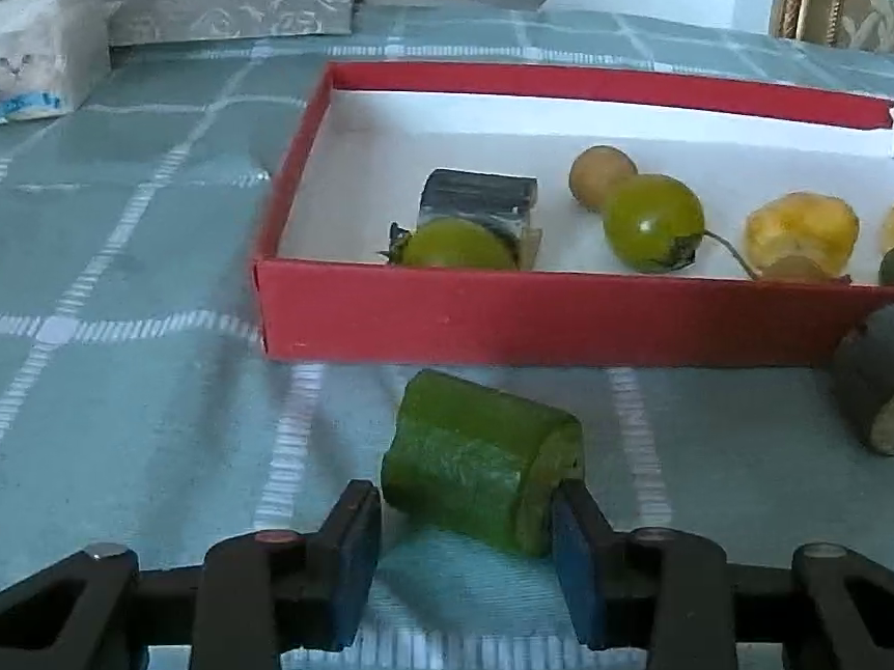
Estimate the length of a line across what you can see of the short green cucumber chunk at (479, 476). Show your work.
Actual size ≈ 3.1 cm
Edge pixels: (461, 536), (506, 392)
Apparent size = √((506 − 461)² + (536 − 392)²) = 151 px
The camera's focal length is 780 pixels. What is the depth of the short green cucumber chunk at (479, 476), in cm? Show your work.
Depth = focal length × actual size ÷ apparent size = 780 × 3.1 ÷ 151 = 16.0 cm
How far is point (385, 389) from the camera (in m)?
0.217
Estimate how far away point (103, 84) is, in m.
0.439
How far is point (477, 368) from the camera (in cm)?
22.5
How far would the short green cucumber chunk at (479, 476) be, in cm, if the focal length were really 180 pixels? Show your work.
Depth = focal length × actual size ÷ apparent size = 180 × 3.1 ÷ 151 = 3.7 cm
